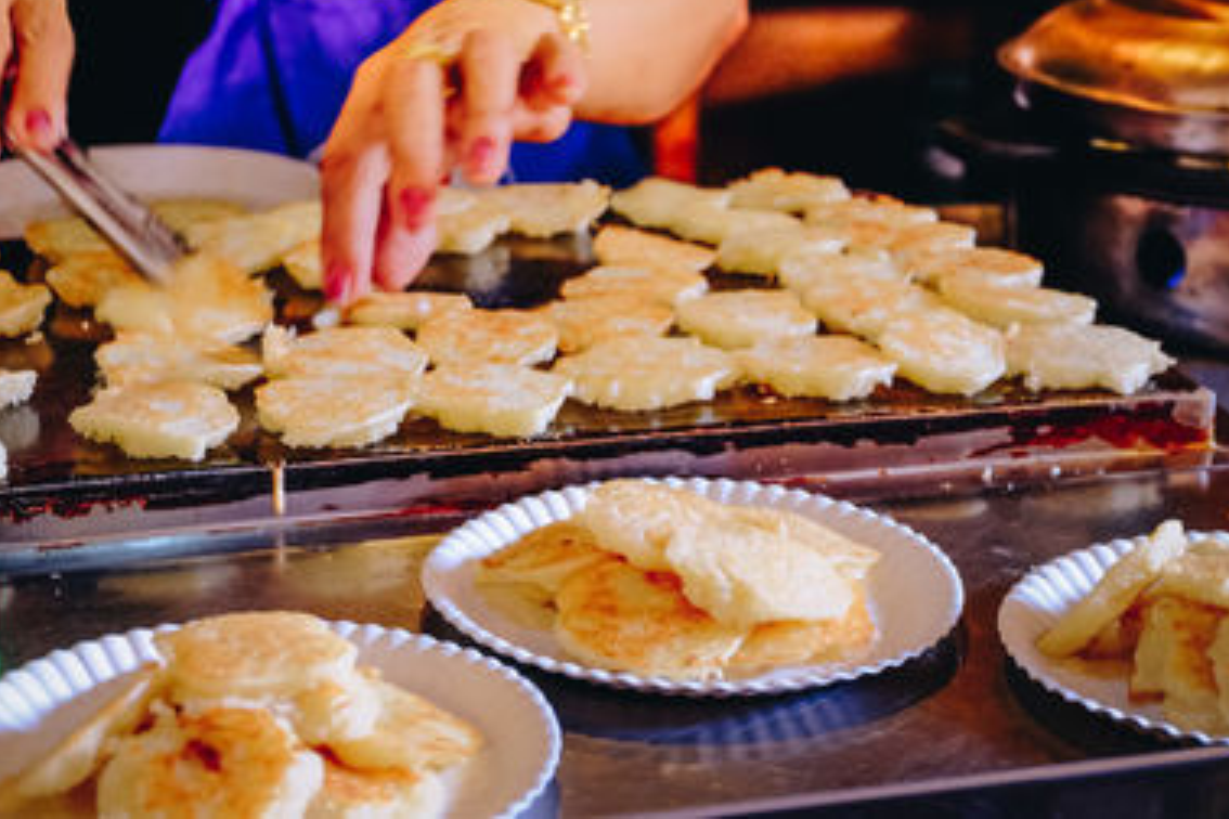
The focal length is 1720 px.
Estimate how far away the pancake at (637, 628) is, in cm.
170.1
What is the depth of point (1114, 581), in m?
1.69
